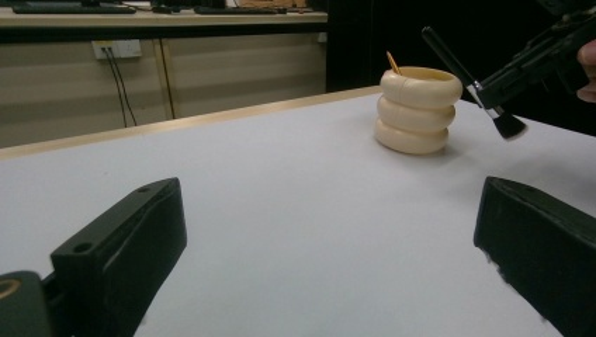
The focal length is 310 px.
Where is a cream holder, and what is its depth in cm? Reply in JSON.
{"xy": [423, 91], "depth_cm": 36.4}
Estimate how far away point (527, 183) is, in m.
0.36
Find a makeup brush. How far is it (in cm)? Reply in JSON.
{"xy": [512, 128], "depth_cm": 30.9}
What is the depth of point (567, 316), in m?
0.07
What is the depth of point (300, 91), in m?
1.91
